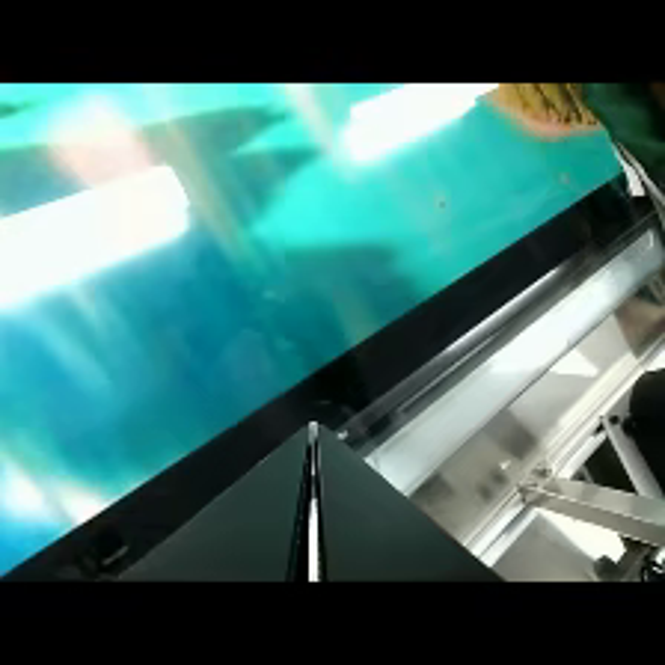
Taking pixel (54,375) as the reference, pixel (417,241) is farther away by 0.177 m.
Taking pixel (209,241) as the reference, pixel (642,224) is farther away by 0.261 m.
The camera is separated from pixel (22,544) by 0.389 m.
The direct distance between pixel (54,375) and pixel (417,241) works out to 0.314 m.
